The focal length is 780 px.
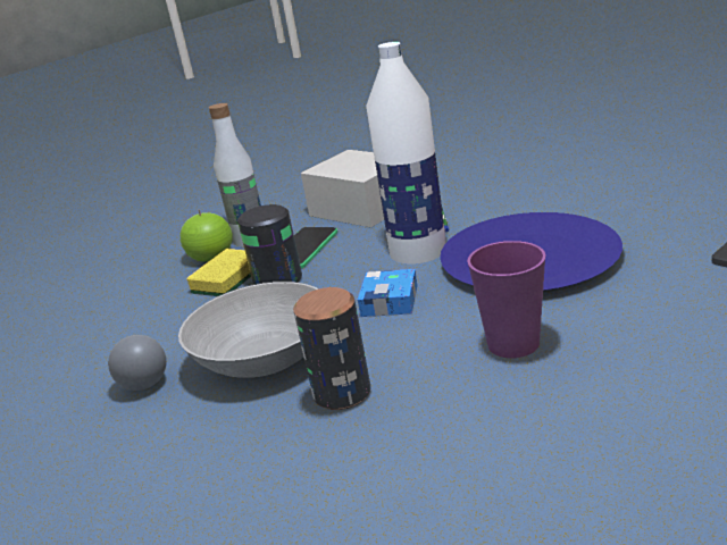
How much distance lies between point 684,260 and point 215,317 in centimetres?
62.8

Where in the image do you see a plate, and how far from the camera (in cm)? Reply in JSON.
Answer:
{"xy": [554, 232], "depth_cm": 116.4}

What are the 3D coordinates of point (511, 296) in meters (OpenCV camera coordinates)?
(0.162, 0.027, 0.849)

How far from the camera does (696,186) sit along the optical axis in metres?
1.248

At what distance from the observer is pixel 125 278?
1275 mm

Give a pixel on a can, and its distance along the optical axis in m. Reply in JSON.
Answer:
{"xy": [333, 348], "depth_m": 0.822}

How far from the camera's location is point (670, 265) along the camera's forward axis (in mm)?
1031

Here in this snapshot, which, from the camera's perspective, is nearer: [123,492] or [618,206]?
[123,492]

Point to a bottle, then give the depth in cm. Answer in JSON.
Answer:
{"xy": [232, 170], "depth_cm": 125.9}

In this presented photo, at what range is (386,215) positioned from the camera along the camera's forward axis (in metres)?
1.147

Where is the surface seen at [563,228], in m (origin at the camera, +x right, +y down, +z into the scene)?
(0.301, -0.066, 1.163)

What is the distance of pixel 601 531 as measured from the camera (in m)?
0.646

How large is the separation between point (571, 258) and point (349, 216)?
405 millimetres

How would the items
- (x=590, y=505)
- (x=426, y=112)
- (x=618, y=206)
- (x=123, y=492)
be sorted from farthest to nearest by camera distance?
(x=618, y=206)
(x=426, y=112)
(x=123, y=492)
(x=590, y=505)

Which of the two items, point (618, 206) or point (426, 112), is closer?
point (426, 112)

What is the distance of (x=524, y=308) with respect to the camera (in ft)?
2.819

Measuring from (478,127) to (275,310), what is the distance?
2.802 feet

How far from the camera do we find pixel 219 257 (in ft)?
4.021

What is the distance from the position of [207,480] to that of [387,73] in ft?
1.900

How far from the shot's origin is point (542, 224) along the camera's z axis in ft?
3.891
